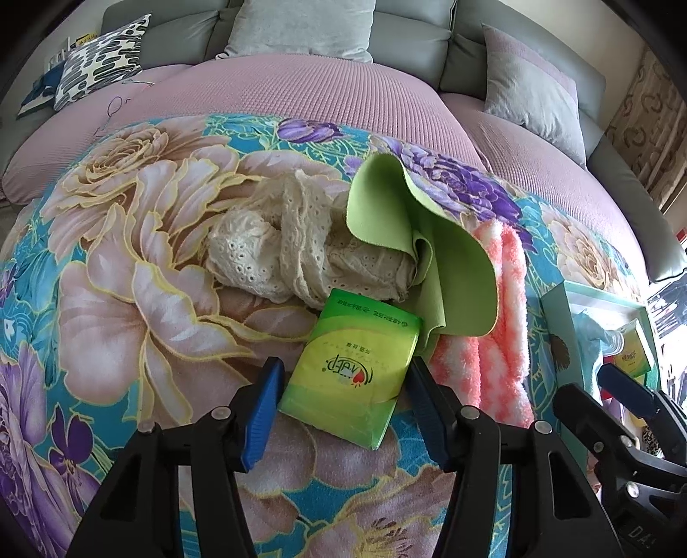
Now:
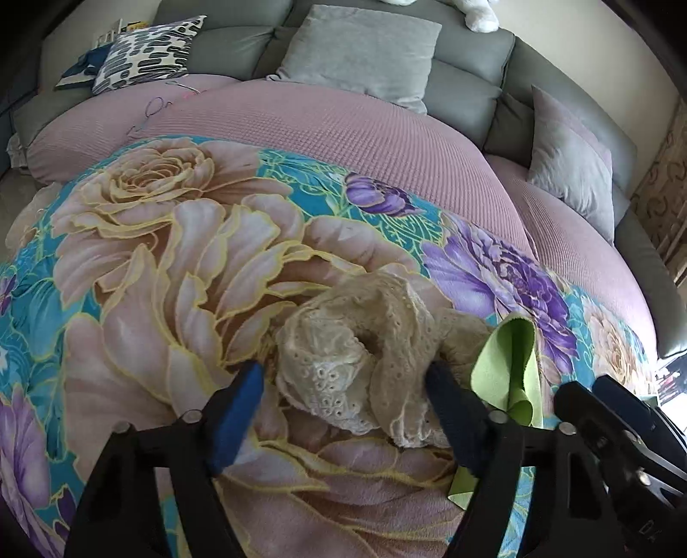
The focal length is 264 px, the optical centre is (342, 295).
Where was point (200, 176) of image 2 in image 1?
[157, 146]
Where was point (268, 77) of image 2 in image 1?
[217, 57]
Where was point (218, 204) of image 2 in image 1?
[171, 161]
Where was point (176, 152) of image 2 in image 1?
[137, 134]
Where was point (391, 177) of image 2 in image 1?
[328, 117]
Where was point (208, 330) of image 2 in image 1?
[163, 244]
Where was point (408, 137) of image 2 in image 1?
[348, 82]
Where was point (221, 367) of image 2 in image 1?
[172, 267]
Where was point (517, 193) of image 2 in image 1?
[470, 120]
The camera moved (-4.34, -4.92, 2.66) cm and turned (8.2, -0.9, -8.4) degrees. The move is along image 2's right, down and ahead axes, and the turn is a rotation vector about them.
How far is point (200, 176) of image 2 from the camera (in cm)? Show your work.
In image 1: (157, 146)
Lens distortion: too large to triangulate
Depth by eye ≈ 19.4 cm
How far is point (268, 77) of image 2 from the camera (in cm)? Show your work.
In image 1: (217, 57)
Lens distortion: too large to triangulate
Depth by eye ≈ 47.6 cm
